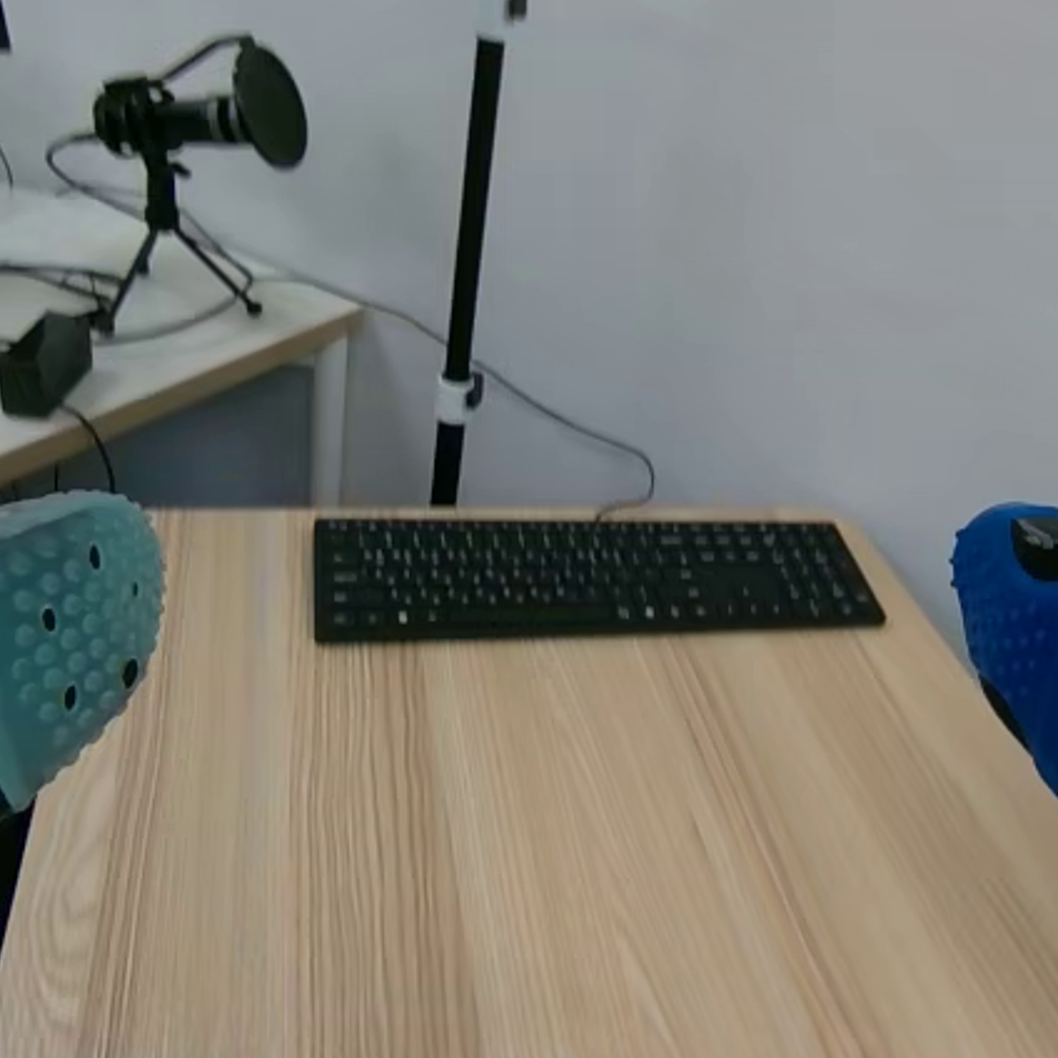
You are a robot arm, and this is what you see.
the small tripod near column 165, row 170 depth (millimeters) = 833
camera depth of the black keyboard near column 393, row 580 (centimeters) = 65.5
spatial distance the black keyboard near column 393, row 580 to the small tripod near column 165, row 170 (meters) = 0.455
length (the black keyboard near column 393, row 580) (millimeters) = 405
